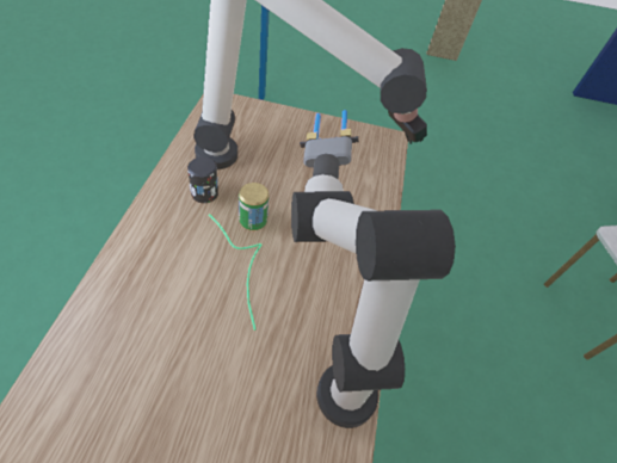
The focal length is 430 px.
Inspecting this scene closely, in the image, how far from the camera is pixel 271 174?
1246 mm

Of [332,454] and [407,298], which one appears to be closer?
[407,298]

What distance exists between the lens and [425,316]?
2.110 meters

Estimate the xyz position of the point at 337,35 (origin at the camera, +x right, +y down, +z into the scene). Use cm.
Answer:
(5.7, -39.7, 86.5)

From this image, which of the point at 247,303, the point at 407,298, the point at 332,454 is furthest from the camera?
the point at 247,303

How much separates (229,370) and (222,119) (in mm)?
628

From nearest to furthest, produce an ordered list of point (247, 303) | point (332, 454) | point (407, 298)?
point (407, 298), point (332, 454), point (247, 303)

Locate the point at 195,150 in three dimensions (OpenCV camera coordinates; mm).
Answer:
(-328, -232, 1224)

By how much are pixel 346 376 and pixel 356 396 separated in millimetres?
115

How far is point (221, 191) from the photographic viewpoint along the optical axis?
118.5cm

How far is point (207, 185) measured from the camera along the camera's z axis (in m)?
1.095

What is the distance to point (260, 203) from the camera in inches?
40.77

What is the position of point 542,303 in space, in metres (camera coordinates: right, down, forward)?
(1.164, 0.359, 2.237)

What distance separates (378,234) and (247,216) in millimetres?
598

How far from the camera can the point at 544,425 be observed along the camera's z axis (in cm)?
187.2

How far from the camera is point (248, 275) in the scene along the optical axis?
1030mm

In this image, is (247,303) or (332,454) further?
(247,303)

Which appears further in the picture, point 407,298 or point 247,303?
point 247,303

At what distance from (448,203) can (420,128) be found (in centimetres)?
166.4

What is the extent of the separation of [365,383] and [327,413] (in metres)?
0.183

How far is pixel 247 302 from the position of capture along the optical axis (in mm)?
989

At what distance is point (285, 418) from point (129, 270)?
0.489 metres

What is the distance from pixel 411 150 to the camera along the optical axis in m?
2.836
